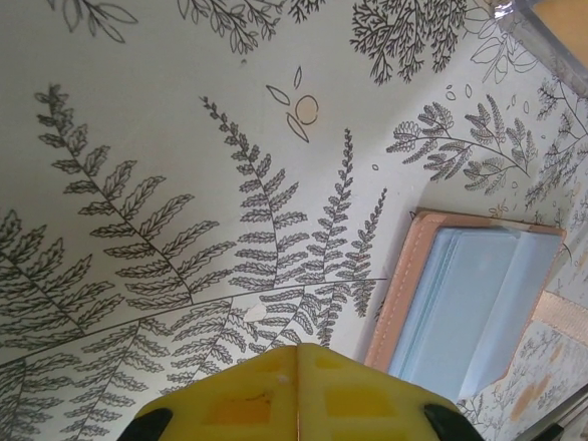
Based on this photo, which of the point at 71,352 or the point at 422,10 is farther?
the point at 422,10

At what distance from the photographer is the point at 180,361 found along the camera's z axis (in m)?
0.102

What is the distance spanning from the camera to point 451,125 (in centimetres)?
13.9

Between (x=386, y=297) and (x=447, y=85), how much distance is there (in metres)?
0.077

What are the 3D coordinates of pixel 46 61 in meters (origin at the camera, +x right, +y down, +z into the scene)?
(-0.041, -0.027, 0.064)

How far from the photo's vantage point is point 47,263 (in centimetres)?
7.5

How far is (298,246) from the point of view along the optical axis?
0.114 m

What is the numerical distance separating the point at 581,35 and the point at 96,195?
0.176 m

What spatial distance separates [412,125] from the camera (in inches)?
4.97

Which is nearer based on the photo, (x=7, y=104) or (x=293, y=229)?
(x=7, y=104)

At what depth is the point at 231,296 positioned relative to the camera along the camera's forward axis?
105mm

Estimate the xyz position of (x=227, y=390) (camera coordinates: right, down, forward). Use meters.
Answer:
(-0.012, 0.031, 0.071)

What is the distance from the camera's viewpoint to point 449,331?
16.9 cm

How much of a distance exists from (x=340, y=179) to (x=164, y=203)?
52mm

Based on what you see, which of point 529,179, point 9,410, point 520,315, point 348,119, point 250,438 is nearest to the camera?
point 250,438

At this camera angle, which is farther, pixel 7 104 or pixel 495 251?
pixel 495 251

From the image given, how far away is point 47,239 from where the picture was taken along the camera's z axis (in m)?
0.073

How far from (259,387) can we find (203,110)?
0.187ft

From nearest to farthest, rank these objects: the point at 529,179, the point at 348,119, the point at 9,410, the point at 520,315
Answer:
the point at 9,410, the point at 348,119, the point at 529,179, the point at 520,315

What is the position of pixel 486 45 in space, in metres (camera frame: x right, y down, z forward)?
(0.067, -0.061, 0.135)

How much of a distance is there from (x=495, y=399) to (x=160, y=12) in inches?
12.91

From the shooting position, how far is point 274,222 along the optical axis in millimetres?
105

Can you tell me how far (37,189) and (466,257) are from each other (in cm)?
14.4
